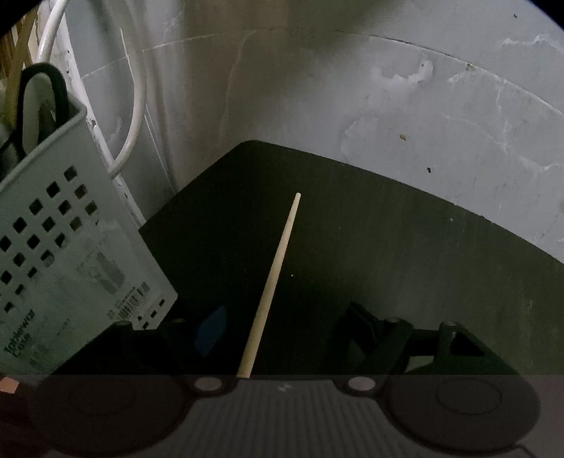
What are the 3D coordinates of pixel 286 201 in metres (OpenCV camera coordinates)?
(0.000, -0.035, 0.241)

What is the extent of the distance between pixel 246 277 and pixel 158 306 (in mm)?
70

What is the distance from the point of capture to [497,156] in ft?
0.568

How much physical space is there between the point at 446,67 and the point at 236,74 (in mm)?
220

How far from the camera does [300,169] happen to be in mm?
269

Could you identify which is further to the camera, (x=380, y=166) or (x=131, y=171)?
(x=131, y=171)

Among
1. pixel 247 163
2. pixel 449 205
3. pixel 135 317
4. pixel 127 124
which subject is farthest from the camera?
pixel 127 124

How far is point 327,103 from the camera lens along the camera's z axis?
0.234 metres

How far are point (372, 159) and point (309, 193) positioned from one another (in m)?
0.079

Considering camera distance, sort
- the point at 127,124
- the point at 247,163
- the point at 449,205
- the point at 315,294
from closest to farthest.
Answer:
1. the point at 315,294
2. the point at 449,205
3. the point at 247,163
4. the point at 127,124

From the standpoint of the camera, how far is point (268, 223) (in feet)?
0.740

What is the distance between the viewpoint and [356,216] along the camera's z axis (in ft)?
0.735

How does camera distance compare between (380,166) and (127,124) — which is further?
(127,124)

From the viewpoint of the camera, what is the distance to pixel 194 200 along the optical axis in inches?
9.94

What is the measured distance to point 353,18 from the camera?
0.156 meters

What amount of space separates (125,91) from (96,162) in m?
0.386

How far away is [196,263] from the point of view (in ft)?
0.668

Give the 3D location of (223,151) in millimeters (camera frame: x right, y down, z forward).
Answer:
(-93, -128, 361)

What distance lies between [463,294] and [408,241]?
6.5cm

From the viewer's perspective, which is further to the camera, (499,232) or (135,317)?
(499,232)

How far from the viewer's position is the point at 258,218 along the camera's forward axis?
0.230m

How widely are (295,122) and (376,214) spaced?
0.135 meters

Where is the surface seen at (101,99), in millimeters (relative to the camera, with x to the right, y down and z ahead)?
(-298, -224, 297)
